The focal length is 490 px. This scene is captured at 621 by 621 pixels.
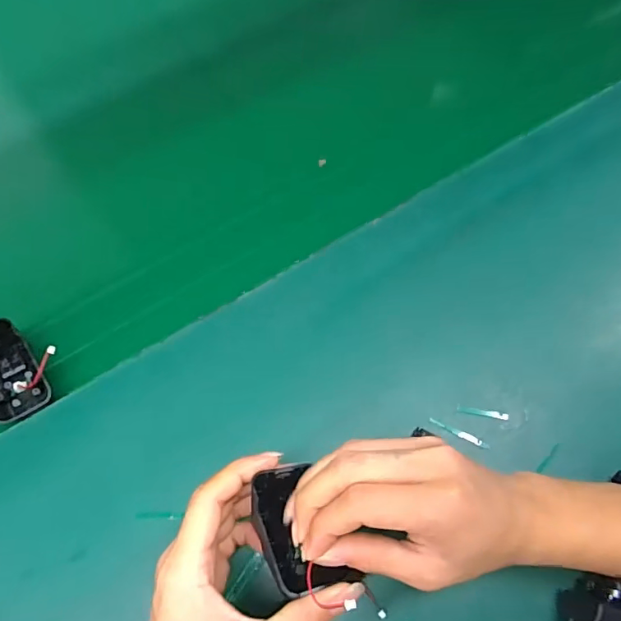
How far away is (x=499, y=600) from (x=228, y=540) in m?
0.189

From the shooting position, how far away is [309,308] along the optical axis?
41.4 cm

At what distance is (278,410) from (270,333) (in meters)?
0.065

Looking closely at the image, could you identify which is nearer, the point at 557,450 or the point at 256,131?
the point at 557,450

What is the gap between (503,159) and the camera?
0.461 meters

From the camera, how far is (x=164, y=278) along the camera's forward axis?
1.508ft

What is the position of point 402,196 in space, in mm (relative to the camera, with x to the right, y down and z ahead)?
(85, -101, 453)

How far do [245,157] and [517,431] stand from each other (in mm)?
358

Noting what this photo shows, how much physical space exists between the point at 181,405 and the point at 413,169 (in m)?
0.293

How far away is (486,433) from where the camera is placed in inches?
14.02

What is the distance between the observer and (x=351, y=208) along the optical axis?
0.460 meters

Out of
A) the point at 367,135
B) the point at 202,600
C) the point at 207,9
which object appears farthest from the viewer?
the point at 207,9

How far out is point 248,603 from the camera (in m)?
0.317

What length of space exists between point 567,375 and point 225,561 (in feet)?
0.965

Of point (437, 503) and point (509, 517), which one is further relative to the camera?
point (509, 517)

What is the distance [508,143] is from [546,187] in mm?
56

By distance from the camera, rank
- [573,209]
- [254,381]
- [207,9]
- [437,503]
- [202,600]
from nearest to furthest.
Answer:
[437,503] < [202,600] < [254,381] < [573,209] < [207,9]

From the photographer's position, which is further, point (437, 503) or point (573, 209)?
point (573, 209)

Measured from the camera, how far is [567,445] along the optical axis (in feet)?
1.126

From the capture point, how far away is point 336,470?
0.238 metres

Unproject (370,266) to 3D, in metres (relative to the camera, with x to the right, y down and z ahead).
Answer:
(0.052, -0.036, 0.422)

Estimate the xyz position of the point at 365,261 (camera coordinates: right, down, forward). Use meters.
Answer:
(0.048, -0.040, 0.424)

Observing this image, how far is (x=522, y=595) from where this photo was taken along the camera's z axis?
0.306m
